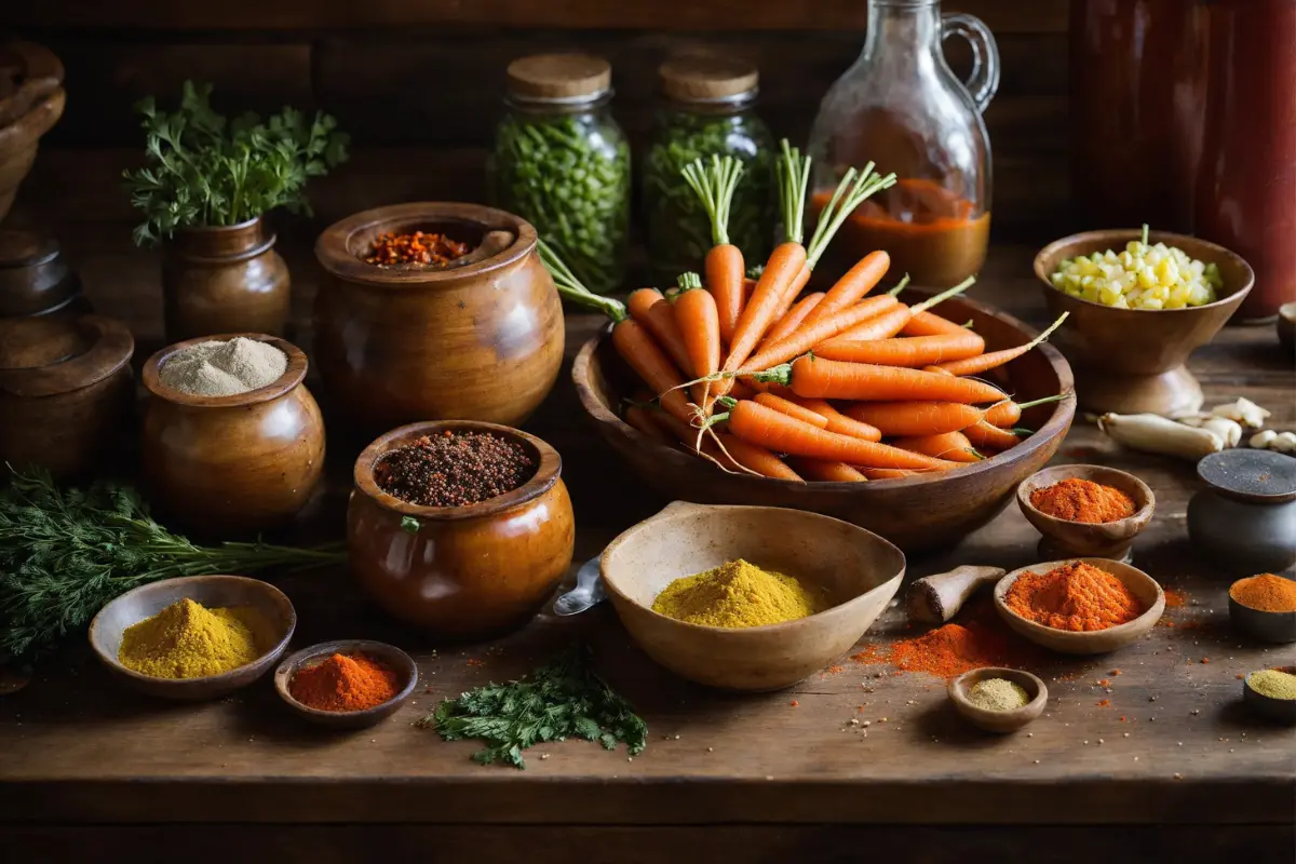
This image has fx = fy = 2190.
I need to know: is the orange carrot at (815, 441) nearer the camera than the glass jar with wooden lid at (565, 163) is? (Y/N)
Y
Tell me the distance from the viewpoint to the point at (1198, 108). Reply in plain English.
Looks like 1.76 meters.
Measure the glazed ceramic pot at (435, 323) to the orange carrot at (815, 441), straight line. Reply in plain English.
Just about 0.29 meters.
